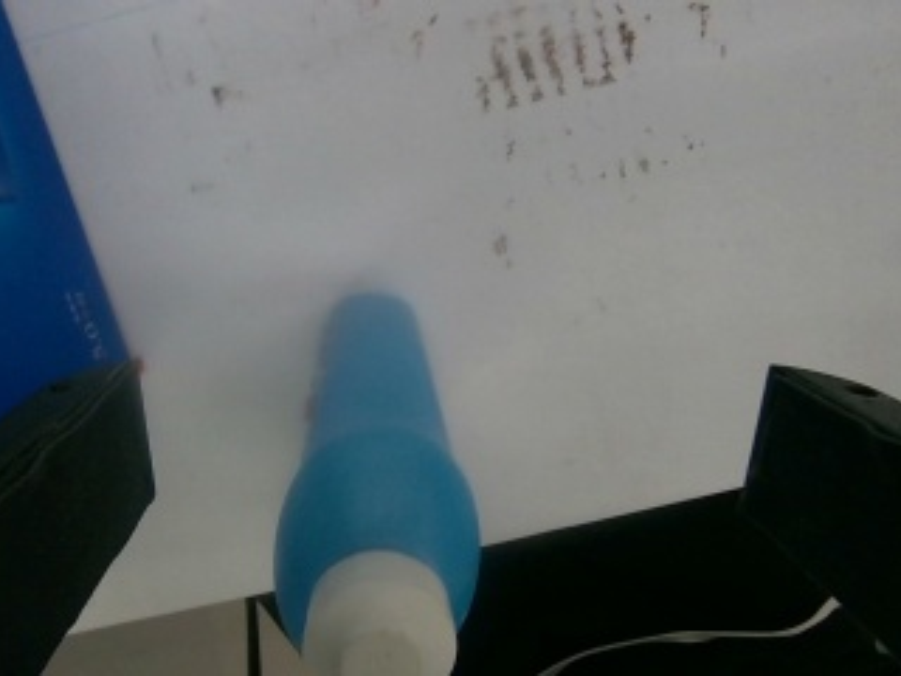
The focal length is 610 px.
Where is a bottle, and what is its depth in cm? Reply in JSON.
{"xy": [375, 536], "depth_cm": 13.7}
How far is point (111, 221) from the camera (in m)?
0.283
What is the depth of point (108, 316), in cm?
28.7
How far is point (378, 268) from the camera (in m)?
0.293
